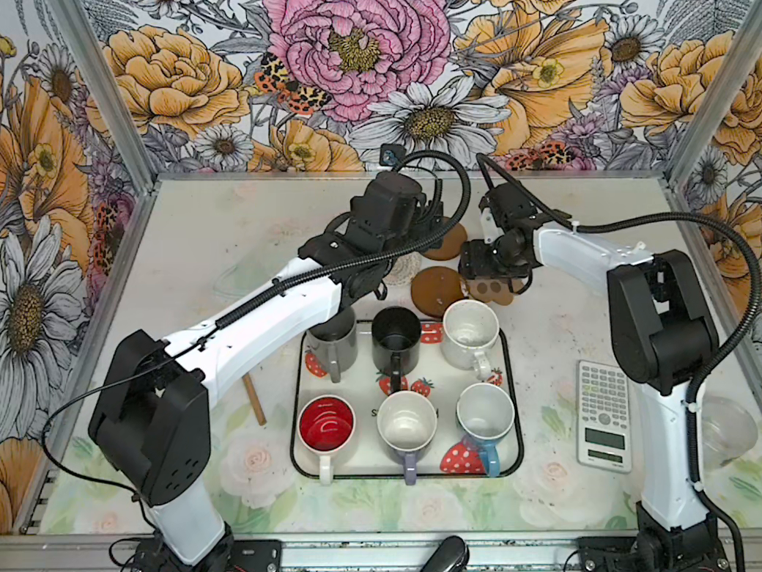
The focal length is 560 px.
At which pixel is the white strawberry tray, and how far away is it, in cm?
(437, 416), 80.2 cm
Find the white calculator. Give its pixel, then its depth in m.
(604, 426), 0.873 m
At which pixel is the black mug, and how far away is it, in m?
(396, 331), 0.931 m
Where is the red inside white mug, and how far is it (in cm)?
(326, 424), 86.0 cm
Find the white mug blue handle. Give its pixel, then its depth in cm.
(484, 411), 87.2 cm
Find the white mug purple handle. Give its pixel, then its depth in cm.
(406, 421), 87.8 cm
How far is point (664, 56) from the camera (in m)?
1.072
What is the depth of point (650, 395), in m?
0.607
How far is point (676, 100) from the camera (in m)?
1.146
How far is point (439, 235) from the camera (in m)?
0.609
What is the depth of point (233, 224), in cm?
116.1
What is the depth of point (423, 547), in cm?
78.6
